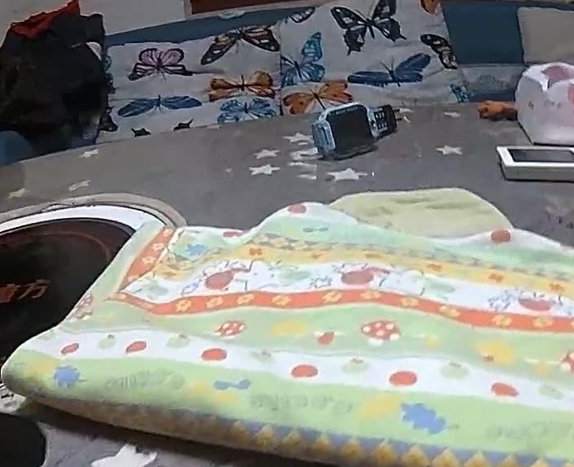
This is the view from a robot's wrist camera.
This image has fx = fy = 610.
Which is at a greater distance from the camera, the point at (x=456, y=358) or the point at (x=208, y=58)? point at (x=208, y=58)
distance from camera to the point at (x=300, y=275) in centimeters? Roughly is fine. 28
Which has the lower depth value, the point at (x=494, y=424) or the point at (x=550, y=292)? point at (x=494, y=424)
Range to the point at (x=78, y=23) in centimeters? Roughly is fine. 200
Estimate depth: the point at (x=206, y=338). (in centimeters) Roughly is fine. 24
